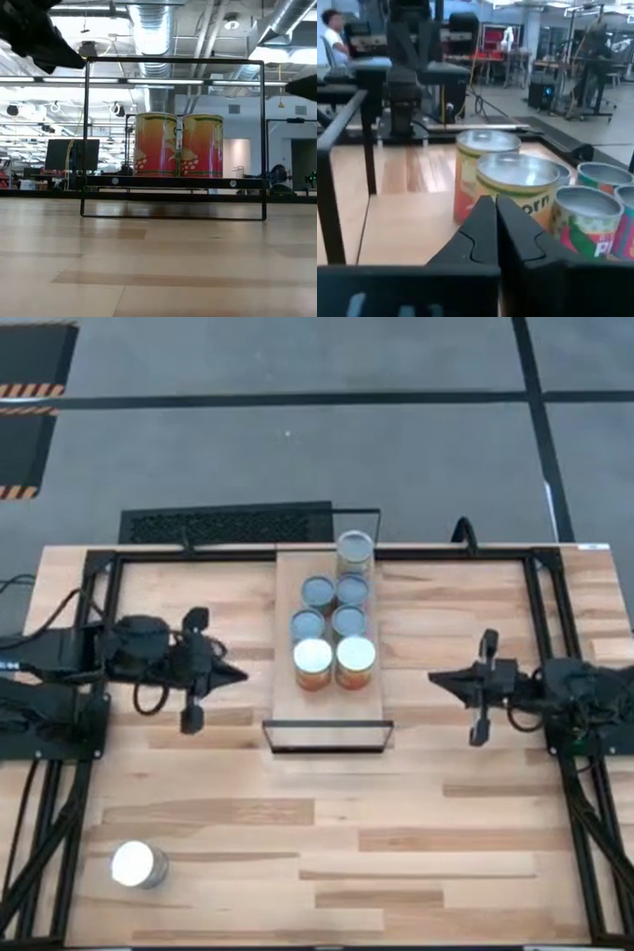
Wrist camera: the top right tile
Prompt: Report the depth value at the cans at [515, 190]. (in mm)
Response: I'd say 215 millimetres.

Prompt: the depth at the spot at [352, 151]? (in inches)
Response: I'd say 25.4 inches.

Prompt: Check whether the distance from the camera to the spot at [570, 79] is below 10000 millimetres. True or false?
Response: true

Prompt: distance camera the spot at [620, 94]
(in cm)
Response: That's 464.1 centimetres.

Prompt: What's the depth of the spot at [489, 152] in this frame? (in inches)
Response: I'd say 11.0 inches.

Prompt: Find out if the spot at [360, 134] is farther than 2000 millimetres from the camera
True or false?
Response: false

